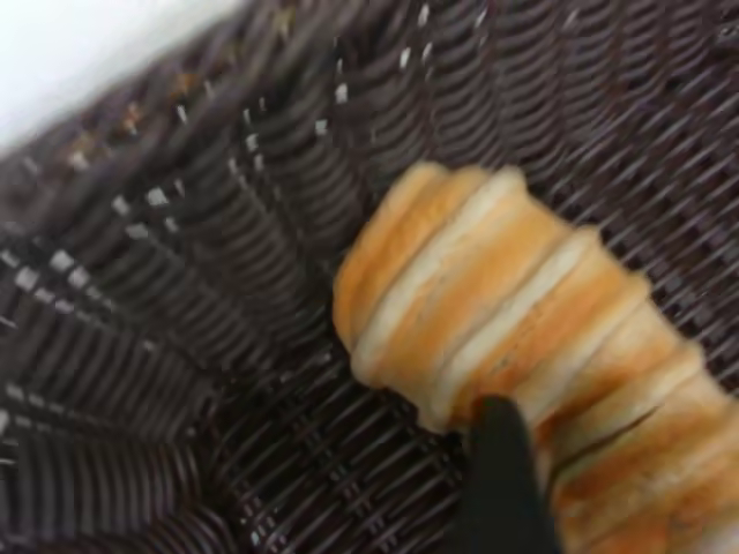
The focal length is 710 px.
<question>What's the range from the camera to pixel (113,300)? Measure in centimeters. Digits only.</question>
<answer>21.5</answer>
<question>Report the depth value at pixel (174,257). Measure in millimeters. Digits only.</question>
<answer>216</answer>
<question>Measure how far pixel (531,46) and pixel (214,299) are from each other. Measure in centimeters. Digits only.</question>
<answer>13.9</answer>
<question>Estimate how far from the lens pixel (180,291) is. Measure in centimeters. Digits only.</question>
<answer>22.4</answer>
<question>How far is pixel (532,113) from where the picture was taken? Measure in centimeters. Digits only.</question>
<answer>27.0</answer>
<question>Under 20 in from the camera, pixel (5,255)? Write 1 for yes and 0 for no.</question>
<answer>1</answer>
